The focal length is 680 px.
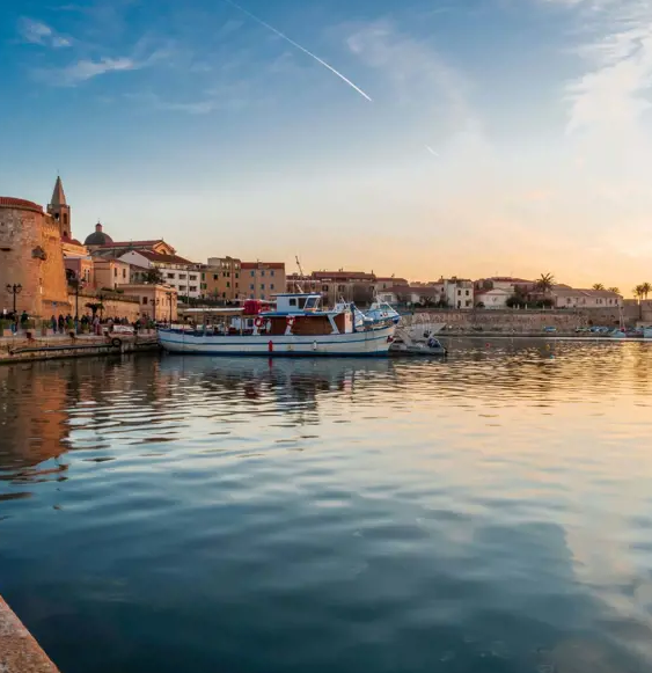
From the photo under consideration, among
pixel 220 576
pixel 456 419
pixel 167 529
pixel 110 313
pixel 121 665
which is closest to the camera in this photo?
pixel 121 665

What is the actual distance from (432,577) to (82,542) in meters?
3.31

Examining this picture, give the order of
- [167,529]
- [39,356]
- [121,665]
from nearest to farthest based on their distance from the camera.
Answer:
1. [121,665]
2. [167,529]
3. [39,356]

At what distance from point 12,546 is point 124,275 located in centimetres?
6992

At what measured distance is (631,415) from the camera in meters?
16.4

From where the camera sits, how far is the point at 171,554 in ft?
20.2

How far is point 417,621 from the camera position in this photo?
4.77m

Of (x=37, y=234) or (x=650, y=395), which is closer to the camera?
(x=650, y=395)

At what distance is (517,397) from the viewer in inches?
773

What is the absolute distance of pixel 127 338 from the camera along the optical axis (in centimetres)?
4271

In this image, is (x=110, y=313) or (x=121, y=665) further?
(x=110, y=313)

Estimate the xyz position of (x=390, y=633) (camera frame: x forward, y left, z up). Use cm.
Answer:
(459, -44, -200)

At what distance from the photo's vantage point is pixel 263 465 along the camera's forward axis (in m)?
10.0

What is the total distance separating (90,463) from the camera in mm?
9988

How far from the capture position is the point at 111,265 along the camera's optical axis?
69803 millimetres

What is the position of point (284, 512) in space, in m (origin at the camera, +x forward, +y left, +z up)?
(7.56, 0.46, -1.96)

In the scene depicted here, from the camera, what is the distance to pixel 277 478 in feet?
29.9

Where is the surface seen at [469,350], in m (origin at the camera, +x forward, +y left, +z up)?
(54.25, -11.44, -1.11)

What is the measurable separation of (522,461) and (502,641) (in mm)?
6228

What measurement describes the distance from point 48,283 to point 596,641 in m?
47.9

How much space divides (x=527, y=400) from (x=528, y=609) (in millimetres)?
14674

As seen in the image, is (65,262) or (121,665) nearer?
(121,665)

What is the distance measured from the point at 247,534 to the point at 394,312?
37.0 m
